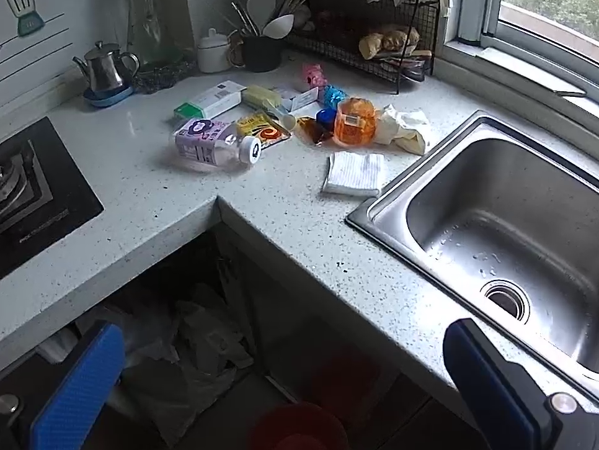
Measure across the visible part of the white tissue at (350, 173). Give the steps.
Real size ≈ 7.8 cm
Endpoints: (328, 172), (385, 176)
Apparent size = sqrt((385 - 328)^2 + (176 - 172)^2) = 57 px
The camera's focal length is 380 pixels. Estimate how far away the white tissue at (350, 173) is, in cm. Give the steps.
Depth = focal length * real size / apparent size = 380 * 7.8 / 57 = 52.0 cm
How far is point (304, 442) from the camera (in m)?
0.890
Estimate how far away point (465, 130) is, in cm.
60.0
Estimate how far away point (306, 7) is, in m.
0.801
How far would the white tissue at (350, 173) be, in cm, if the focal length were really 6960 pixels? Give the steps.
Depth = focal length * real size / apparent size = 6960 * 7.8 / 57 = 952.4 cm
